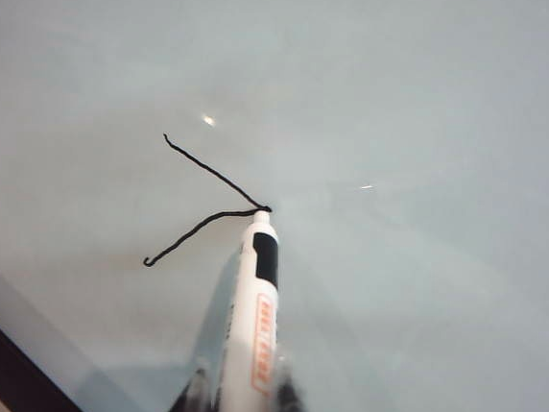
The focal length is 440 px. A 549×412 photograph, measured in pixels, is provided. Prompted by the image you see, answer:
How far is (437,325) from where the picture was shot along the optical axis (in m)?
0.169

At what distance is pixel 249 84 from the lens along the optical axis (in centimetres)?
17.8

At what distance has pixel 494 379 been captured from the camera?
0.539ft

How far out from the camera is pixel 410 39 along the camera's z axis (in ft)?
0.465

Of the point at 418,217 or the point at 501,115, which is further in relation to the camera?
the point at 418,217

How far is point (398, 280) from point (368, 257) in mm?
15

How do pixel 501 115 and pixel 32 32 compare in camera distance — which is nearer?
pixel 501 115

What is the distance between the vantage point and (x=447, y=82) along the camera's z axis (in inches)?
5.51

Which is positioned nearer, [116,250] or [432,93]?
[432,93]

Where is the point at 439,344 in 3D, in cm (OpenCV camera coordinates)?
(6.5, 5.5, 17.2)

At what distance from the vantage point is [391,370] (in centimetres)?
18.8

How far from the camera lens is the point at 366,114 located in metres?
0.157

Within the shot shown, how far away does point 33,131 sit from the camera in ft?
0.879

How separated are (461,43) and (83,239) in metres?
0.243

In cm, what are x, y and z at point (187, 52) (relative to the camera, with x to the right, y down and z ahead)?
(-3.7, -6.6, 18.8)

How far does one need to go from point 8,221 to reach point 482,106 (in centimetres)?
32.4

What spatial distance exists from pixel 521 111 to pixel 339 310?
0.107 m

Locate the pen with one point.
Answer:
(254, 333)
